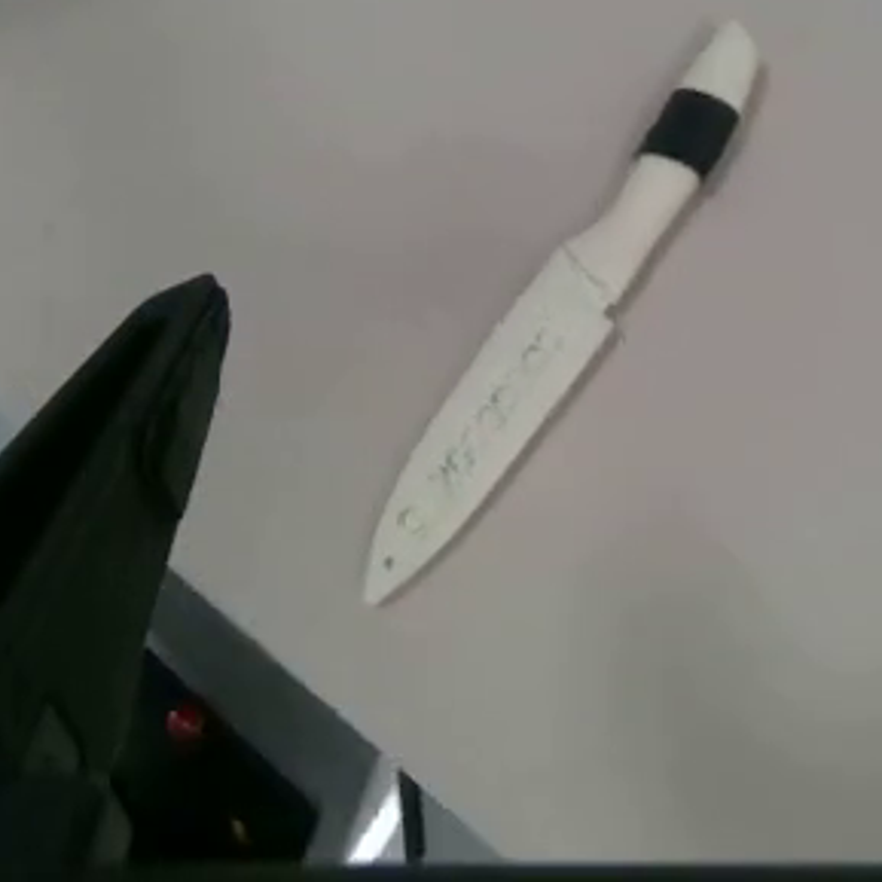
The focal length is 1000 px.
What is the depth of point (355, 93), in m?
0.308
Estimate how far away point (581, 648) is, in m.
0.263
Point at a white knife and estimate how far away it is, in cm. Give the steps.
Position in the image: (544, 343)
Endpoints: (364, 586), (755, 60)
Size in pixels = sqrt((755 - 364)^2 + (586 - 60)^2) = 655 px
Physical size ≈ 18.9 cm
Distance from the camera = focal length * physical size / size in pixels = 1000 * 18.9 / 655 = 28.9 cm
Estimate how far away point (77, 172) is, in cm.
30.6
